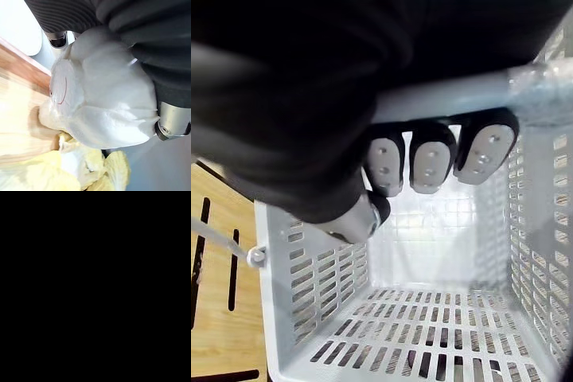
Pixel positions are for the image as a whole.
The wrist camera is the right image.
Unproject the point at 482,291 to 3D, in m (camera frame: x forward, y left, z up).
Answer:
(0.336, -0.144, -0.143)

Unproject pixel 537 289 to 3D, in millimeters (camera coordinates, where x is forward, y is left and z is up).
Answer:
(225, -150, -95)

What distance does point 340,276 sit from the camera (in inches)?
12.06

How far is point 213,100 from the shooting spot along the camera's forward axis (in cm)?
4.5

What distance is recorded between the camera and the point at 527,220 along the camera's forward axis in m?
0.24

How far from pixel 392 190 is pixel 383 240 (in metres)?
0.29

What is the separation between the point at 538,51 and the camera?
0.214 feet

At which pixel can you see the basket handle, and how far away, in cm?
[552, 84], 6.7 cm

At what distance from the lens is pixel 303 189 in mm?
67

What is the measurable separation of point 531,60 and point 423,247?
1.079 ft

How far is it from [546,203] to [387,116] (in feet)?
0.58

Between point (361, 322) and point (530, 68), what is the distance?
29.6 centimetres

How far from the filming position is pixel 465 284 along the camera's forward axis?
1.148ft

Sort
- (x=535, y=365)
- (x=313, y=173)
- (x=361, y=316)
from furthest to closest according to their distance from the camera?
(x=361, y=316) > (x=535, y=365) > (x=313, y=173)

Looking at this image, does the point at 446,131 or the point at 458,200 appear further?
the point at 458,200

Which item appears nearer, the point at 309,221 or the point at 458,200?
the point at 309,221

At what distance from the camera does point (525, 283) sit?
266mm

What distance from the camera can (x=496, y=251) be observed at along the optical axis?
340mm
